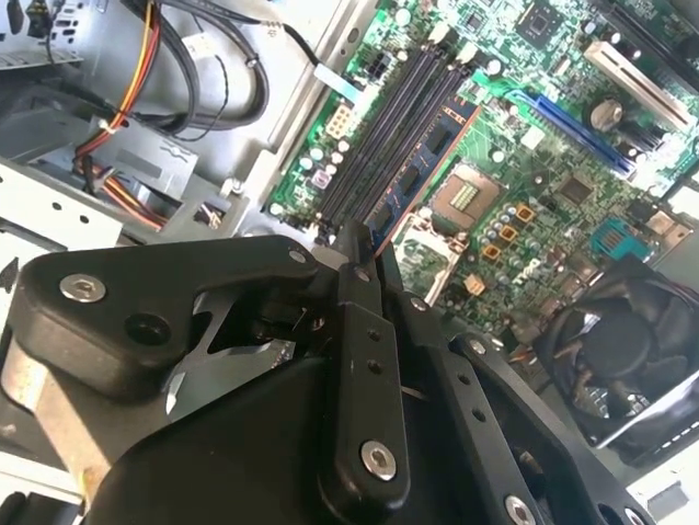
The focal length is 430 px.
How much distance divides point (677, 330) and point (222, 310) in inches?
9.79

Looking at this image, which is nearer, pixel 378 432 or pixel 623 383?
pixel 378 432

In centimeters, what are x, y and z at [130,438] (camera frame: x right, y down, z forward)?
(-3.2, 2.6, 6.2)

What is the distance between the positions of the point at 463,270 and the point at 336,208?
0.377 feet

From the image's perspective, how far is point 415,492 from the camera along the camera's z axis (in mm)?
67

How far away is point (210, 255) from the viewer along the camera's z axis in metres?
0.093

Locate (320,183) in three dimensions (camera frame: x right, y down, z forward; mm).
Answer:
(-20, -55, 302)

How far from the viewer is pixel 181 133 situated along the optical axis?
30.2 cm

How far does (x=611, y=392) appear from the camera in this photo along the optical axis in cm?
24.8

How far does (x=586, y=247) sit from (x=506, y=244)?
0.209ft

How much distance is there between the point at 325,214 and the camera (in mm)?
313

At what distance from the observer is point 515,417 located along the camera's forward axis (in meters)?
0.096

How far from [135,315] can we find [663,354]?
26.6 centimetres

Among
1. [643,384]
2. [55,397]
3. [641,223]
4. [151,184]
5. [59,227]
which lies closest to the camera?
[55,397]

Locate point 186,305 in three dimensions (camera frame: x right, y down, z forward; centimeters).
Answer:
(-2.9, 0.8, 7.7)

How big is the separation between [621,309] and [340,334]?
0.249 metres

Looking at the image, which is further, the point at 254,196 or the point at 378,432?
the point at 254,196

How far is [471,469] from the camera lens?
0.068m

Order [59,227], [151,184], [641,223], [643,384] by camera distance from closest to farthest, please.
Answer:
[59,227] → [643,384] → [151,184] → [641,223]

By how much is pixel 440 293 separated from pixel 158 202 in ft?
0.749

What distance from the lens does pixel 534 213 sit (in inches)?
12.48

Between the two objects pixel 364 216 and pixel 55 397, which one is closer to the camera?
pixel 55 397

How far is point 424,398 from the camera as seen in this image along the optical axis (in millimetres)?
88
